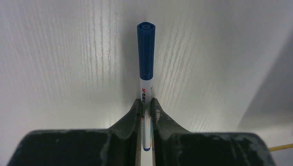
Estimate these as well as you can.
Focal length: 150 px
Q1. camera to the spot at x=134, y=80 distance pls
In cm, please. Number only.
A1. 13.8

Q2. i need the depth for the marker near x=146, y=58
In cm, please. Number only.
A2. 10.0

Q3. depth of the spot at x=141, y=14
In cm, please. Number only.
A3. 11.3

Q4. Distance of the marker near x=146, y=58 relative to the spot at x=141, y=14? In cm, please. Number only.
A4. 3.8

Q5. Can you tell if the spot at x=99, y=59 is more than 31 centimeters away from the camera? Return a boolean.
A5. false

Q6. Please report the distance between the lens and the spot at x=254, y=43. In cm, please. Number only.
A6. 13.0

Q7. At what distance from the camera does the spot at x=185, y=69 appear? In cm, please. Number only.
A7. 13.7

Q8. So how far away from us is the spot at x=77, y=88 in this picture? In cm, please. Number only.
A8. 13.7

